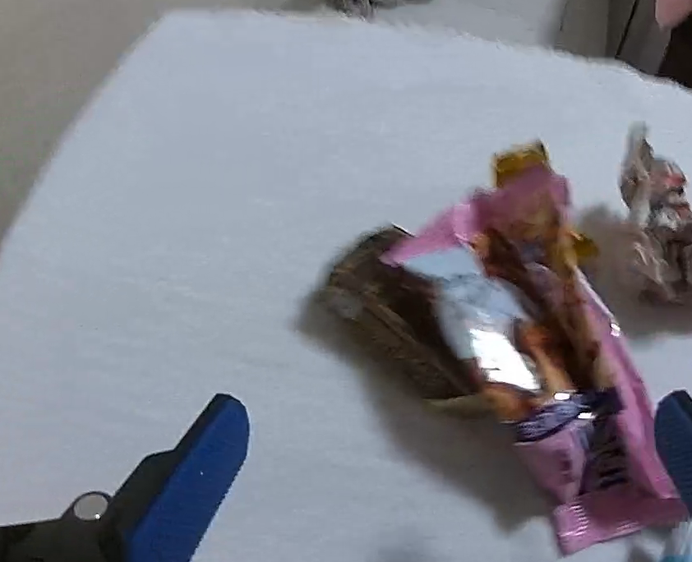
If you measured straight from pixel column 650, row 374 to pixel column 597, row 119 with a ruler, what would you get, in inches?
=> Approximately 6.9 inches.
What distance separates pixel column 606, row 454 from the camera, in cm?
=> About 15.9 centimeters from the camera.
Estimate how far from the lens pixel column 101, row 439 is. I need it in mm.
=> 199 millimeters.
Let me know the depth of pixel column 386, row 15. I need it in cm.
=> 111.8 centimeters or so.
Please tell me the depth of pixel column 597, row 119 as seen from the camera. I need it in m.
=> Its depth is about 0.287 meters.
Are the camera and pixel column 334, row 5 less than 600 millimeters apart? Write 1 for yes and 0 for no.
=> 0
